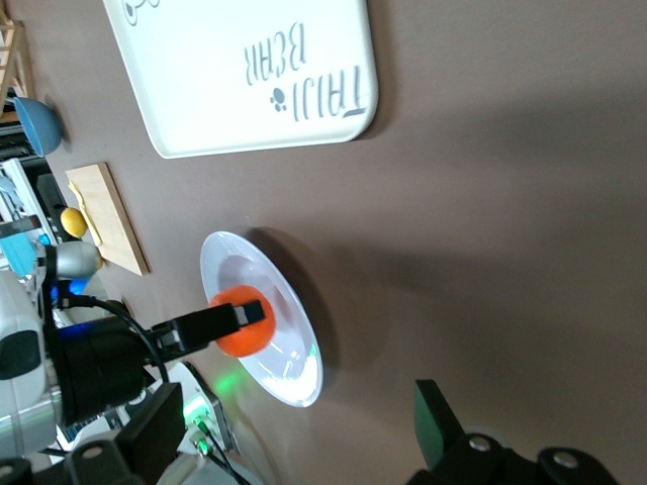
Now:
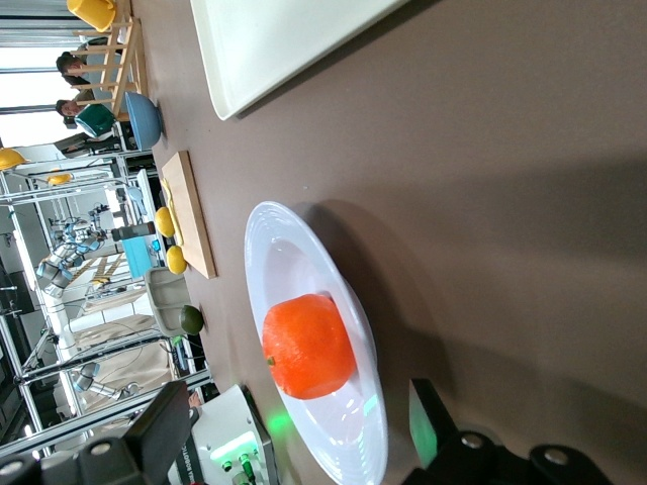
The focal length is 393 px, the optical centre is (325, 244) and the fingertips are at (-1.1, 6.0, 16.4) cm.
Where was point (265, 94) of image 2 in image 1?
[214, 154]
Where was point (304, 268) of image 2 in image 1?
[251, 271]
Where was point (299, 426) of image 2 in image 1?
[256, 376]
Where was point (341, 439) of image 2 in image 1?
[288, 376]
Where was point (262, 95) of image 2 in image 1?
[211, 154]
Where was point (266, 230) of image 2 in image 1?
[222, 249]
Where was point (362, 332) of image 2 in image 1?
[302, 309]
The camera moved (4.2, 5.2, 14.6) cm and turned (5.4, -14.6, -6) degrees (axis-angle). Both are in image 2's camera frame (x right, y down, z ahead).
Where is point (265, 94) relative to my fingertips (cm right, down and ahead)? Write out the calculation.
In image 1: (214, 154)
Lens distortion: small
Without the rotation = (214, 154) rotated by (-5.4, 14.6, 6) degrees = (325, 189)
Shift in y = 189 - 94 = 95 px
Pixels from centre = 189 - 244 = -55 px
Depth = (focal length * move down - pixels from centre * move ahead) / shift = (393 * 5.2 - (-55) * 14.6) / 95 = (2043.6 - (-803)) / 95 = 2846.6 / 95 = 30.0 cm
Right of the camera = (x - centre x) * depth / focal length = (265 - 325) * 30.0 / 393 = -4.6 cm
Down from the camera = (y - centre y) * depth / focal length = (94 - 244) * 30.0 / 393 = -11.5 cm
Offset = (right, down, depth) - fingertips = (-4.6, -11.5, 30.0) - (-1.1, 6.0, 16.4) = (-3.5, -17.5, 13.6) cm
Between the fingers? no
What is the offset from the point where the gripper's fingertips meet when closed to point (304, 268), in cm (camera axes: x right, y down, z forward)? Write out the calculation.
In image 1: (251, 271)
Lens distortion: small
Without the rotation = (251, 271) rotated by (-5.4, 14.6, 6) degrees = (347, 305)
Shift in x = 347 - 304 = 43 px
Pixels from centre = 347 - 325 = 22 px
Depth = (focal length * move right - pixels from centre * move ahead) / shift = (393 * 4.2 - 22 * 14.6) / 43 = (1650.6 - 321.2) / 43 = 1329.4 / 43 = 30.9 cm
Right of the camera = (x - centre x) * depth / focal length = (304 - 325) * 30.9 / 393 = -1.7 cm
Down from the camera = (y - centre y) * depth / focal length = (268 - 244) * 30.9 / 393 = 1.9 cm
Offset = (right, down, depth) - fingertips = (-1.7, 1.9, 30.9) - (-1.1, 6.0, 16.4) = (-0.6, -4.1, 14.5) cm
Between the fingers? no
